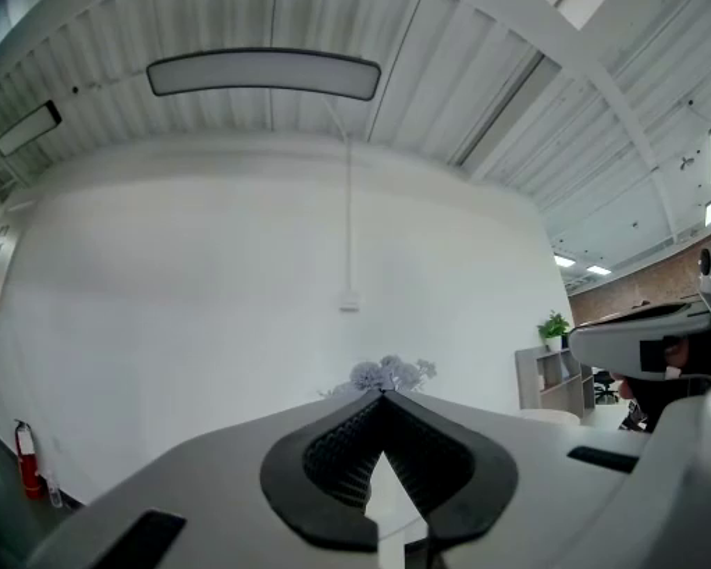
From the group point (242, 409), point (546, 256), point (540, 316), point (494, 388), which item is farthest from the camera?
point (546, 256)

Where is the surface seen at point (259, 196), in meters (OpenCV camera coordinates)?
(-0.549, -0.490, 1.106)

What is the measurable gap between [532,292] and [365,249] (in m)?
1.316

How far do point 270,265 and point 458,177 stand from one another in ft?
5.259

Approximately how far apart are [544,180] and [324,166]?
2.172 meters

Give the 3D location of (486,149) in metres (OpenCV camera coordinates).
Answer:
(0.983, -1.062, 1.270)

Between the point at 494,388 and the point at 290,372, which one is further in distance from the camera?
the point at 494,388

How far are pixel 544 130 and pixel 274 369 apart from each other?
245.3cm

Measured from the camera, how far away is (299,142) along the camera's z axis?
131.8 centimetres

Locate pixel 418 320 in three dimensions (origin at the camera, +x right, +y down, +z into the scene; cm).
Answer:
(31.6, 18.6, 102.4)

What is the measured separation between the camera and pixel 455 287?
44.81 inches

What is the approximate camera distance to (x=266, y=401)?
78.6cm

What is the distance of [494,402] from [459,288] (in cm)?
70.2

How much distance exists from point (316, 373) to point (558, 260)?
11.895 ft

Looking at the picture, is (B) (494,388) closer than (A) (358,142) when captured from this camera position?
Yes

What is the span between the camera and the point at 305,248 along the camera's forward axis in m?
1.050

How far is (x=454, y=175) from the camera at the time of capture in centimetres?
152.8

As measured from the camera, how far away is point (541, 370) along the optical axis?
3.462 ft

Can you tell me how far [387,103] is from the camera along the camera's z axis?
115.0 centimetres

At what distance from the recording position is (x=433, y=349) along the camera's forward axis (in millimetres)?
985

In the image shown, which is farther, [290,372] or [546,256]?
[546,256]

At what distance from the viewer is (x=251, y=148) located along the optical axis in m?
1.227

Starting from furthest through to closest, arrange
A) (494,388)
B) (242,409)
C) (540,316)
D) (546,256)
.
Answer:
1. (546,256)
2. (540,316)
3. (494,388)
4. (242,409)
